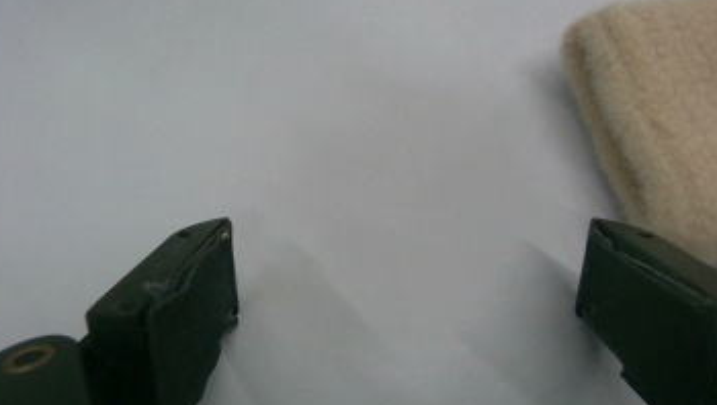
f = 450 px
Operator: From the camera's viewpoint, is pixel 369,15 closer in than pixel 681,299? True or false?
Robot: false
Operator: Estimate how far from the lens pixel 220,133 is. Use inches. Digits only.
Robot: 5.1
Operator: I want to know how far pixel 472,193 is from the camera. Use inches. Digits only.
Robot: 4.6
Operator: Can you tell how far pixel 472,181 is from the camera? Use inches. Digits only.
Robot: 4.7
Operator: Can you tell how far pixel 427,275 is from the camera? Use inches. Digits only.
Robot: 4.2
